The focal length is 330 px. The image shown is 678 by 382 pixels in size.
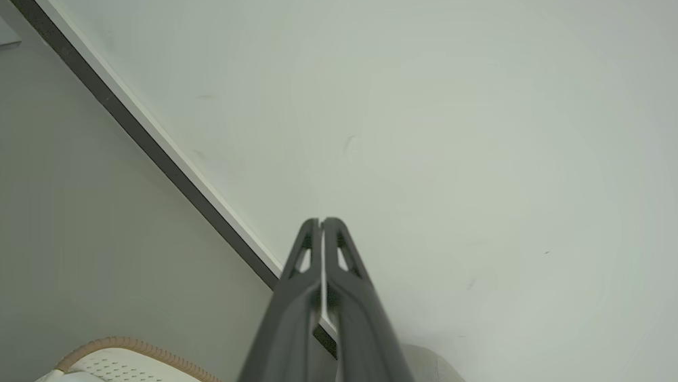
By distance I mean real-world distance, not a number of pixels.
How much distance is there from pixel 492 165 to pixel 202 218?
601 mm

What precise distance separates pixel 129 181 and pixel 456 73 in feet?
1.99

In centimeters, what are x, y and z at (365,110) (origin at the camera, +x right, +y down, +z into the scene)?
(4.5, -13.8, 58.0)

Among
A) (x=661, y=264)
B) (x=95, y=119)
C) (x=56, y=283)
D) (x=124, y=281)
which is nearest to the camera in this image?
(x=56, y=283)

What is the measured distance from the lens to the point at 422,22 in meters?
0.51

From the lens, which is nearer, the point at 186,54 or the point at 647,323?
the point at 186,54

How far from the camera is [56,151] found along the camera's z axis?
49.5 centimetres

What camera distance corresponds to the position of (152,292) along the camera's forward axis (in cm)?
54.4

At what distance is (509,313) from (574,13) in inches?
24.30

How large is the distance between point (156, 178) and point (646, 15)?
85.8cm

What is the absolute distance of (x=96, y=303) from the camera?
17.91 inches

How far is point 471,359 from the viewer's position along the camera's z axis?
882mm

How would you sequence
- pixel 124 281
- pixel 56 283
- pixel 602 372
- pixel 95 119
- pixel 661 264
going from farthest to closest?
pixel 602 372 > pixel 661 264 > pixel 95 119 > pixel 124 281 > pixel 56 283

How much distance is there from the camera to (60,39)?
549 millimetres

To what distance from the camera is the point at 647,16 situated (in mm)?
478

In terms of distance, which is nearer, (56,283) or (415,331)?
(56,283)

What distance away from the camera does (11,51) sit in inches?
19.32

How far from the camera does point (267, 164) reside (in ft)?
2.14

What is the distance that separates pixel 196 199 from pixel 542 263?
2.467 feet

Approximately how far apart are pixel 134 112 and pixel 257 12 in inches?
12.17

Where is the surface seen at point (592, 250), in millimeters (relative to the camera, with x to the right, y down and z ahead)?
(506, 118, 678)

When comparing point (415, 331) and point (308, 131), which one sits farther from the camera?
point (415, 331)

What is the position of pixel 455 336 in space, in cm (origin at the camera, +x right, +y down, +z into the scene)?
(29.5, 37.0, 84.5)
